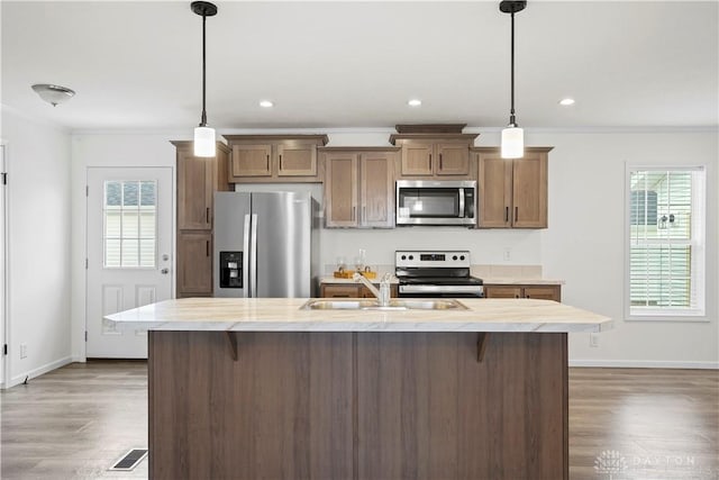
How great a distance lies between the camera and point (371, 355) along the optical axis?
2.22 metres

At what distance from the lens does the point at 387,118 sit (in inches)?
179

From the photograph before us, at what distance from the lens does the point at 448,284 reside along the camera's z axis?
437cm

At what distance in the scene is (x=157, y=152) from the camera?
5023 mm

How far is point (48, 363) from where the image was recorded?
4648mm

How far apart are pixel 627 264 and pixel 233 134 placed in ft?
13.8

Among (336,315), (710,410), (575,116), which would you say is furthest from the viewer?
(575,116)

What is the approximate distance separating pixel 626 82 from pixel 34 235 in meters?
5.12

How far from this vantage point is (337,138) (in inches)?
197

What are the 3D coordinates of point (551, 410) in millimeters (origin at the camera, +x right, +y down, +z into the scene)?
(861, 767, 2182)

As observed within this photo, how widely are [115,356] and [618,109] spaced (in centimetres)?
539

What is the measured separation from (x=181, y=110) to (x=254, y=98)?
2.68 feet

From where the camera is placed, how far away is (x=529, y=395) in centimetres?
219

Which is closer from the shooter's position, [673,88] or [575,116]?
[673,88]

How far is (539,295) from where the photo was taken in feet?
14.4

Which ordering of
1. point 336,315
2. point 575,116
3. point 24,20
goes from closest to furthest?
1. point 336,315
2. point 24,20
3. point 575,116

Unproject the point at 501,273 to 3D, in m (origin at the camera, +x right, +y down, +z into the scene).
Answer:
(1.45, 0.34, 4.95)

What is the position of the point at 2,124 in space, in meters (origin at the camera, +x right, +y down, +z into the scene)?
(-2.99, -0.97, 4.07)

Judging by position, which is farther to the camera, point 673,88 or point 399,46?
point 673,88

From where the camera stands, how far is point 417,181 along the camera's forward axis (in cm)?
464

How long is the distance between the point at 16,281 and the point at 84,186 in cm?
122

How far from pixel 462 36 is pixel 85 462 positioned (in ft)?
10.4

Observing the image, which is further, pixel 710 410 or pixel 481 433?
pixel 710 410
